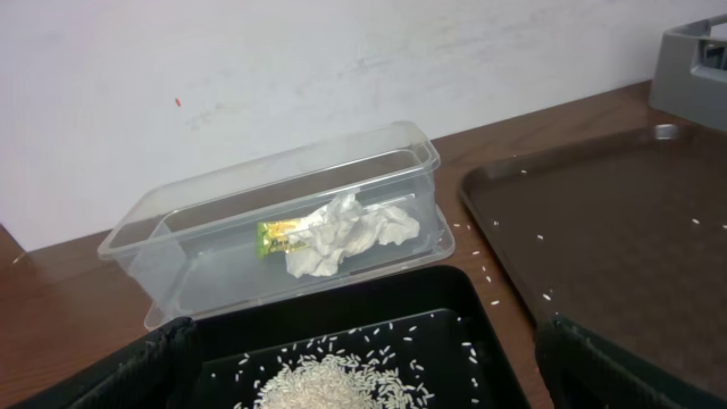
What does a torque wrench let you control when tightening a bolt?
How much turning force is applied
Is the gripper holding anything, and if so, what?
Nothing that can be seen
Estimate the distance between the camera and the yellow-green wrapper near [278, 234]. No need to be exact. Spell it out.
three hundred forty-seven millimetres
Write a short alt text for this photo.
A black tray with a pile of white grains sits on a dark wood table beside a clear plastic bin and a brown tray.
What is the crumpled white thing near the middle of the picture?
It looks like a crumpled piece of tissue or thin paper.
